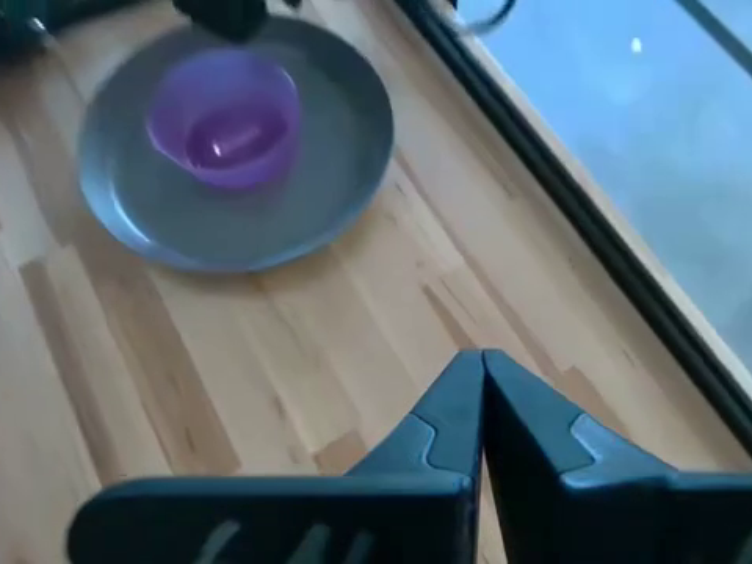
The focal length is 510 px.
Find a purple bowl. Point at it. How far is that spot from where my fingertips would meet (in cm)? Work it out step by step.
Where the fingertips would meet: pixel (484, 371), depth ≈ 10.9 cm
Purple bowl: pixel (224, 110), depth ≈ 45.8 cm
Forward = object depth - fingertip depth = 45.8 - 10.9 = 34.9 cm
Right of the fingertips ≈ -20.1 cm
Down from the fingertips ≈ -17.6 cm
Straight-line distance = √(forward² + right² + down²) = √(34.9² + (-20.1)² + (-17.6)²) = 44.0 cm
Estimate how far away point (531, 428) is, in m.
0.071
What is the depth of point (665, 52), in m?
1.609
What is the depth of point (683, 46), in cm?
162.5
